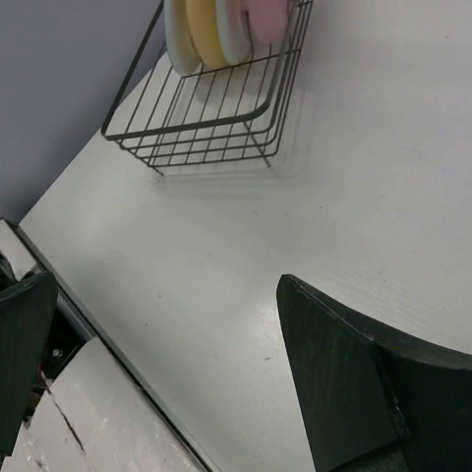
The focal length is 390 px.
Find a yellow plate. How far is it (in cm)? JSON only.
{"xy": [201, 24], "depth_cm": 50.5}
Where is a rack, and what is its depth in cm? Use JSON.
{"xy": [201, 108], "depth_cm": 63.6}
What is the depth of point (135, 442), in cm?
40.6
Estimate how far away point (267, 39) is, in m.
0.53
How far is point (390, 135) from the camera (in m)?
0.44
